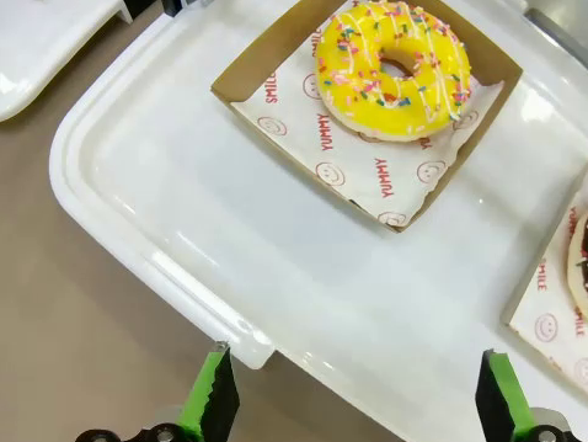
please estimate depth for point (x=124, y=206) Relative to the camera, point (x=124, y=206) sits at a depth of 0.246 meters.
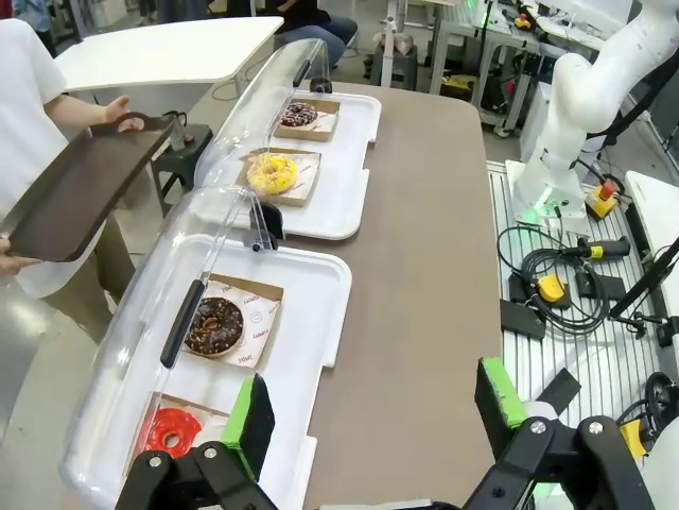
please estimate depth for point (x=410, y=63) Relative to the camera, point (x=410, y=63) sits at a depth of 2.211 meters.
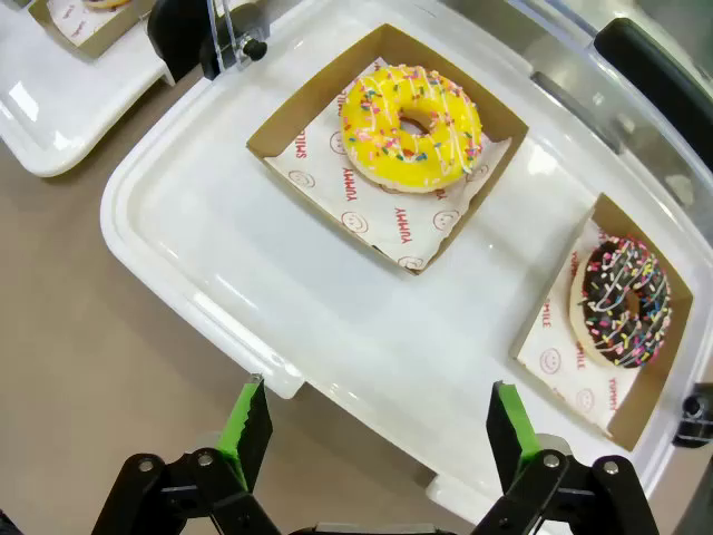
please estimate depth for the yellow sprinkled donut seen at (x=412, y=126) Relative to the camera, the yellow sprinkled donut seen at (x=412, y=126) sits at a depth of 0.261 meters.
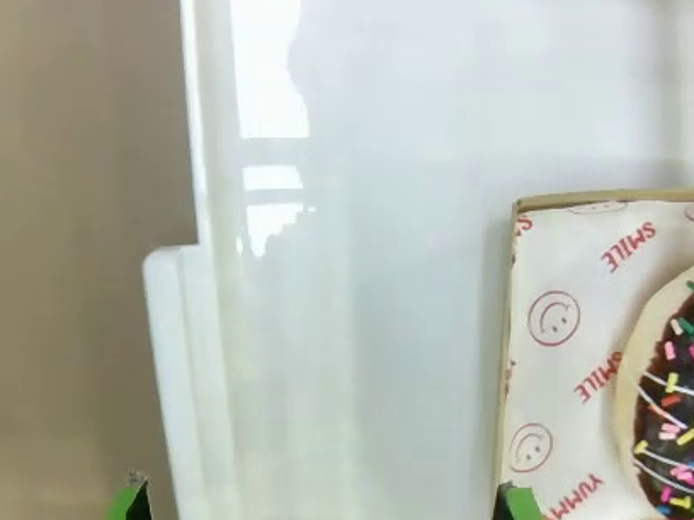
please estimate depth for the white tray seen at (x=339, y=327) Relative to the camera, the white tray seen at (x=339, y=327) sits at a depth of 0.183 meters.
